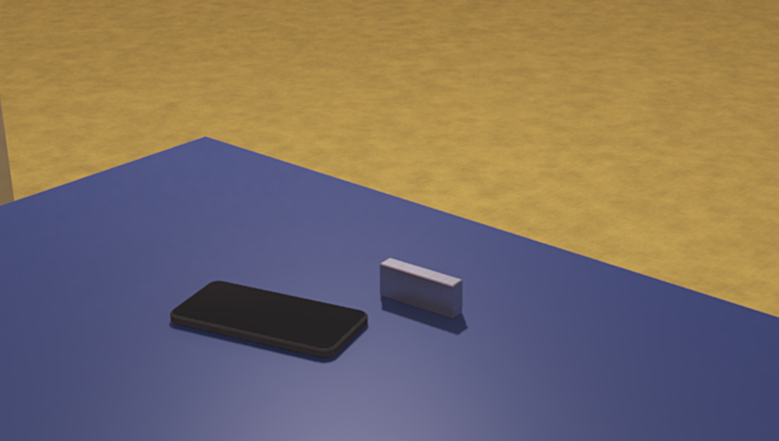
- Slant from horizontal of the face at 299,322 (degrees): 0
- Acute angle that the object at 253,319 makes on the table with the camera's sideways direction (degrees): 25
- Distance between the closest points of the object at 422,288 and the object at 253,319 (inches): 1.6
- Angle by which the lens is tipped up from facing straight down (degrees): 67
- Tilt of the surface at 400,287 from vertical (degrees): 0
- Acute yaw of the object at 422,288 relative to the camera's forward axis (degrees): 53
